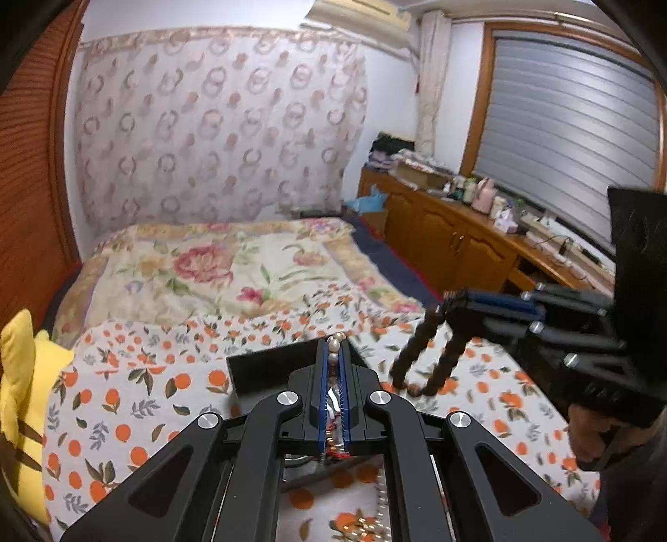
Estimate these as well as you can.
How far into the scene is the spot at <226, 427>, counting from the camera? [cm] Approximately 6.8 cm
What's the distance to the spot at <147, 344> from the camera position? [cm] Approximately 46.2 cm
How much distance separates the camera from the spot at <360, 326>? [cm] Approximately 67.0 cm
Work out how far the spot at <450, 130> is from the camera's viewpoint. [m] Approximately 1.662 m
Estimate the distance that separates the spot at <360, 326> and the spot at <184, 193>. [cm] Approximately 170.0 cm
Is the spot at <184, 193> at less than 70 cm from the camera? Nope
